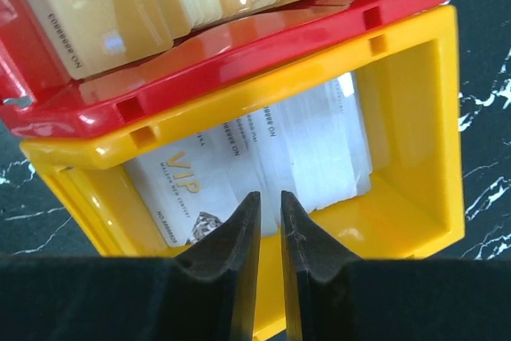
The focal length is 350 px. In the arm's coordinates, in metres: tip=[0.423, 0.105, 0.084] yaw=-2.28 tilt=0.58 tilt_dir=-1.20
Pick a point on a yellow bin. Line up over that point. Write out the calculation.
Yellow bin: at (404, 63)
Spot straight below the gripper: (244, 161)
Offset right in the image ≈ 0.066 m
Offset up in the image ≈ 0.055 m
Image right, in the arm's axes = (cos(yaw), sin(yaw)) = (cos(-2.28), sin(-2.28)) = (-0.651, -0.759)
Image up, in the arm's axes = (-sin(yaw), cos(yaw)) = (0.759, -0.651)
Move = offset right × image right + offset up × image up = 0.066 × (-0.651, -0.759) + 0.055 × (0.759, -0.651) = (-0.001, -0.086) m
New position = tip + move = (0.423, 0.105) + (-0.001, -0.086) = (0.422, 0.019) m
Length of the move = √((-0.001)² + (-0.086)²) = 0.086 m
Already lined up (within 0.02 m)? 0.086 ≥ 0.02, so no
